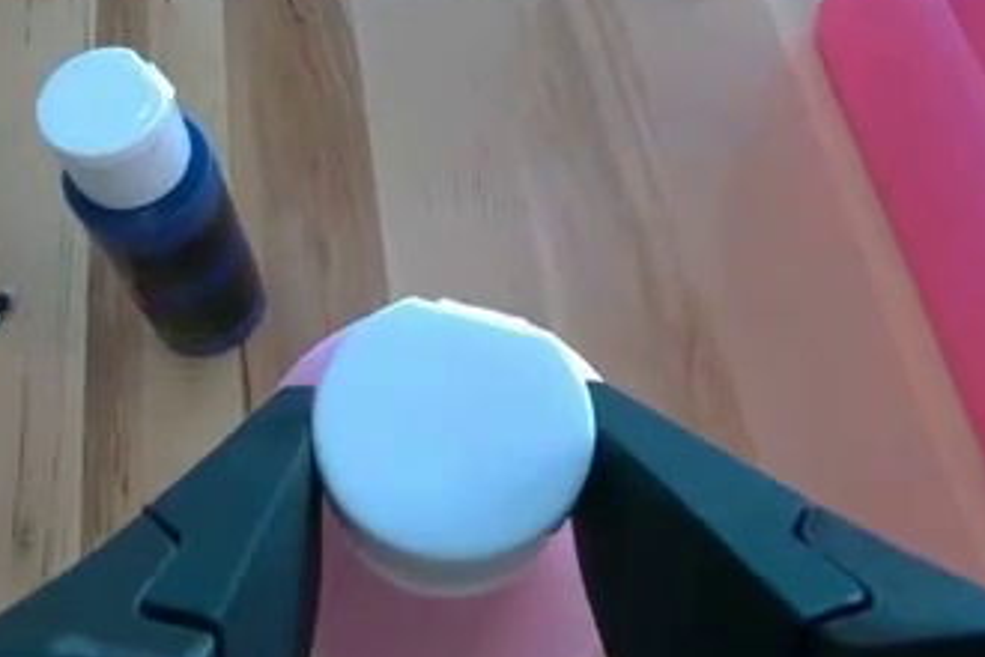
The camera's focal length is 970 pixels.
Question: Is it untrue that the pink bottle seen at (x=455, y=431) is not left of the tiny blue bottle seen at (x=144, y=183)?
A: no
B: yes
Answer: A

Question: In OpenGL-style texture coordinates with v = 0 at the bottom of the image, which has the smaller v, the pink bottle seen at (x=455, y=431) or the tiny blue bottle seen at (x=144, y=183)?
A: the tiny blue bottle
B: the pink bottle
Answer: B

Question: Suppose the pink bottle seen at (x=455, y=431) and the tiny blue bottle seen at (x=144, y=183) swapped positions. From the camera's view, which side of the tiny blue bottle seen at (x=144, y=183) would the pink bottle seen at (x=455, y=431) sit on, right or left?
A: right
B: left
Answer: B

